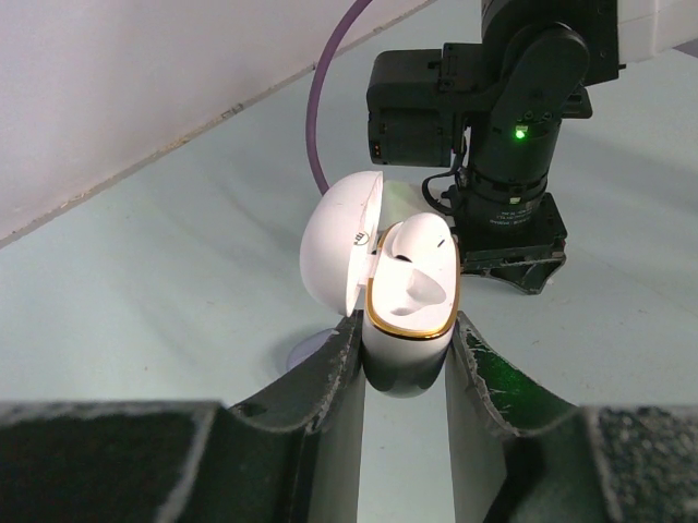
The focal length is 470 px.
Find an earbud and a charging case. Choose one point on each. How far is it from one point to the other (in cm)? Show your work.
Earbud: pixel (423, 234), depth ≈ 12.8 cm
Charging case: pixel (400, 266), depth ≈ 12.2 cm
Difference across the image ≈ 1.0 cm
Depth difference = 12.8 - 12.2 = 0.6 cm
Straight-line distance = sqrt(difference across the image^2 + depth difference^2) = sqrt(1.0^2 + 0.6^2) = 1.2 cm
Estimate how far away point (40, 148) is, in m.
0.472
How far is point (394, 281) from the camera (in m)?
0.118
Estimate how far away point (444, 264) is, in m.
0.126
